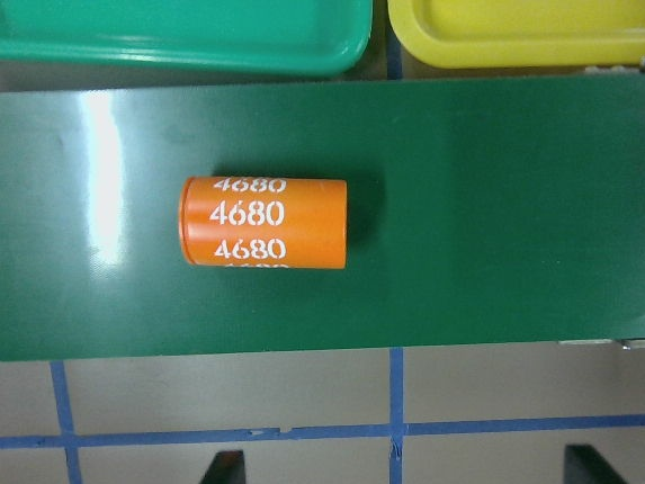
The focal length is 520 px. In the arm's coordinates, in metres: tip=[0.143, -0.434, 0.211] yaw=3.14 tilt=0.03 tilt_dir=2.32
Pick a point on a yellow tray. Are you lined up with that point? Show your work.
Yellow tray: at (446, 33)
Where the gripper would land: (377, 335)
Offset right in the image ≈ 0.050 m
Offset up in the image ≈ 0.182 m
Image right, in the arm's axes = (cos(yaw), sin(yaw)) = (cos(3.14), sin(3.14)) = (-1.000, 0.002)
Image up, in the arm's axes = (-sin(yaw), cos(yaw)) = (-0.002, -1.000)
Move = offset right * image right + offset up * image up = 0.050 * (-1.000, 0.002) + 0.182 * (-0.002, -1.000) = (-0.050, -0.182) m
Target = tip + move = (0.143, -0.434) + (-0.050, -0.182) = (0.093, -0.616) m
Distance to move = sqrt((-0.050)^2 + (-0.182)^2) = 0.189 m
Lined up (within 0.02 m)? 0.189 >= 0.02, so no
